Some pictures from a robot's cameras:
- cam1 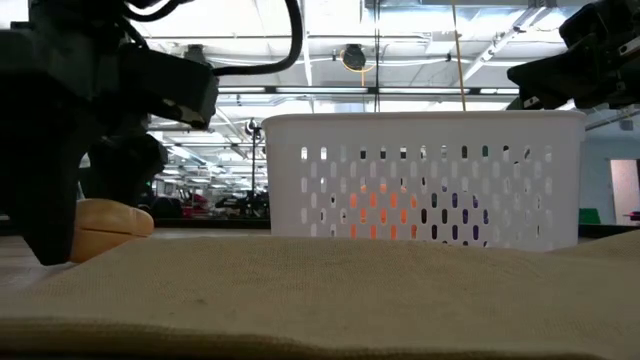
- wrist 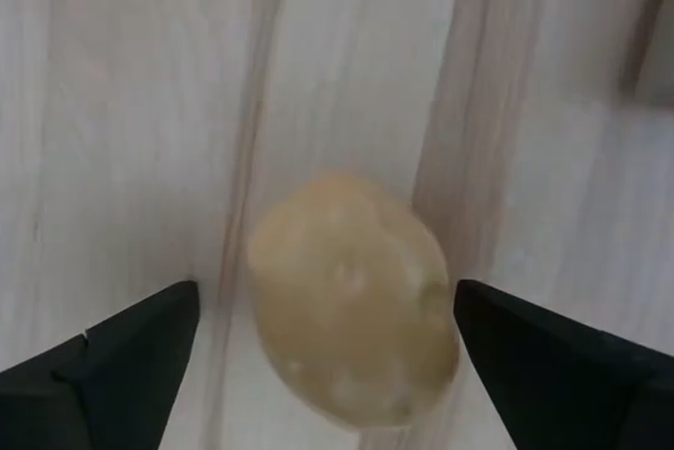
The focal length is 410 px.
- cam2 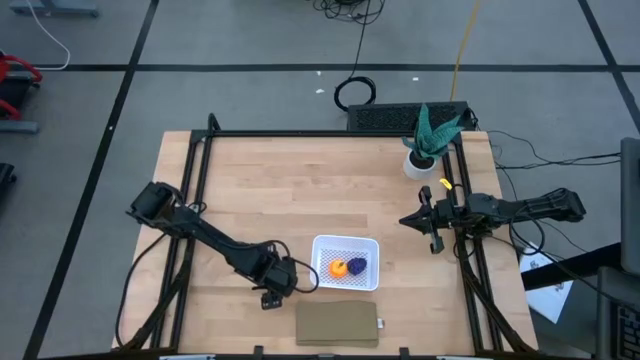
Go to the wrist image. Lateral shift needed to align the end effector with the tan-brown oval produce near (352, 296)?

Right: 0.003 m

